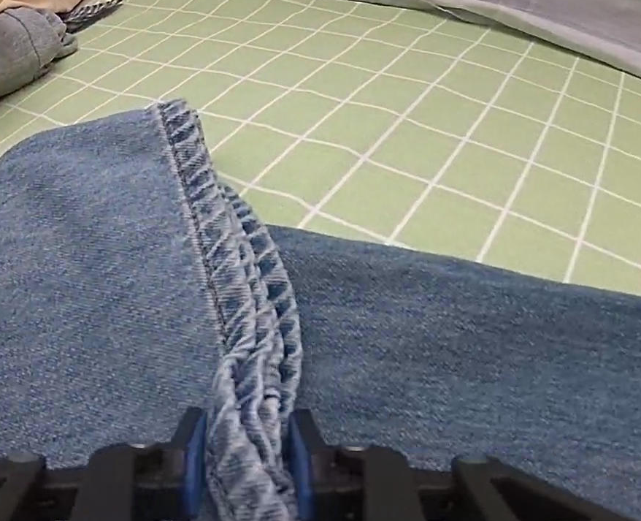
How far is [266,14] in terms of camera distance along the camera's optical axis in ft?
1.422

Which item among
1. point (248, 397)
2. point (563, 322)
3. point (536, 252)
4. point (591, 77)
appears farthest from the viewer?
point (591, 77)

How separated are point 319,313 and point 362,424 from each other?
40 millimetres

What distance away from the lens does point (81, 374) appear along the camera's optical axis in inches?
5.90

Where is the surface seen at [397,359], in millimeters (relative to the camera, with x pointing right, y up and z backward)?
(24, -30, -164)

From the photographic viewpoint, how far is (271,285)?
16.8 centimetres

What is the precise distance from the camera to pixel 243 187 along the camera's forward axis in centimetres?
26.6

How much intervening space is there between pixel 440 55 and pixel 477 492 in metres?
0.347

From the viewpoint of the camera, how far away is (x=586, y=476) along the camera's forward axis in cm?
13.7

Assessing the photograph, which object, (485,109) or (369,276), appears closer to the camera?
(369,276)

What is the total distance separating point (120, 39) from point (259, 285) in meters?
0.367

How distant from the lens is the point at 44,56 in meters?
0.382

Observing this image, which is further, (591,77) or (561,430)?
(591,77)

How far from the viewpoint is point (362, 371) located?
161 mm

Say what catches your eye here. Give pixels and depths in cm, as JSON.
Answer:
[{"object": "green sheet", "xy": [424, 102], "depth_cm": 31.9}]

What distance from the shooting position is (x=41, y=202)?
19.8 centimetres

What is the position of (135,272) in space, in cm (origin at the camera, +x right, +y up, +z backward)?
(-6.1, -0.4, -17.2)

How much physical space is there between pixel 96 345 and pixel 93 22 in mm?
438
